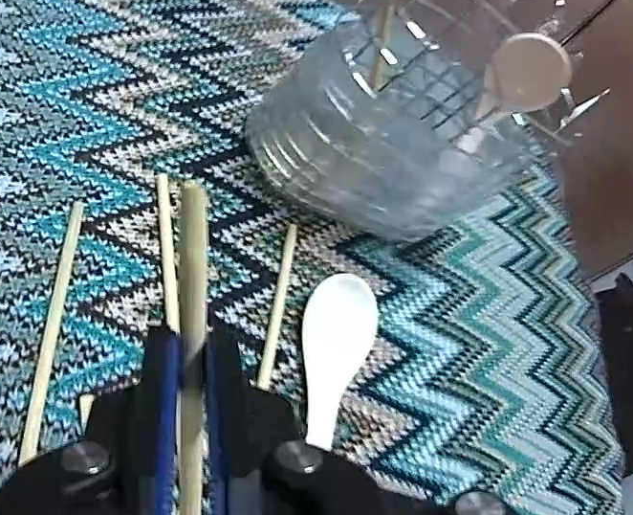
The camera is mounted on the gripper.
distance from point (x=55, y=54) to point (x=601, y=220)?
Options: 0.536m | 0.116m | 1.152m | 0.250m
1.152m
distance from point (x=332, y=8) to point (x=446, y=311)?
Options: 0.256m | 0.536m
0.256m
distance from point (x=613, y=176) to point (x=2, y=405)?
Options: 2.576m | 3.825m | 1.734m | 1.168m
1.168m
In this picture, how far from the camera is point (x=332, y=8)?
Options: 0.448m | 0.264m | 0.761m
0.448m
